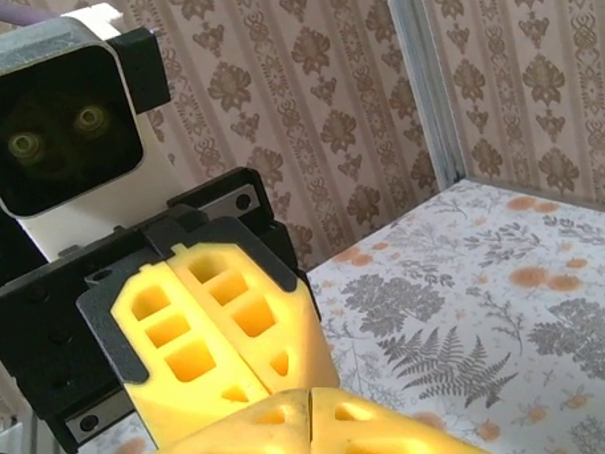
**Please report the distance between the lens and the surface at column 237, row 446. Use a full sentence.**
The camera depth at the surface at column 237, row 446 is 2.8 inches.

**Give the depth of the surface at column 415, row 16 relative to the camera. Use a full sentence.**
The distance between the lens and the surface at column 415, row 16 is 32.7 inches.

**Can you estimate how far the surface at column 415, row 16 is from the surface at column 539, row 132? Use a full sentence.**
From the surface at column 539, row 132 to the surface at column 415, row 16 it is 10.7 inches.

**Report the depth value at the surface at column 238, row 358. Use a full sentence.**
The distance between the lens and the surface at column 238, row 358 is 4.7 inches.

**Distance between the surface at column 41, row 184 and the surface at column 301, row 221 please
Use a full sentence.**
The estimated distance from the surface at column 301, row 221 to the surface at column 41, row 184 is 28.5 inches.

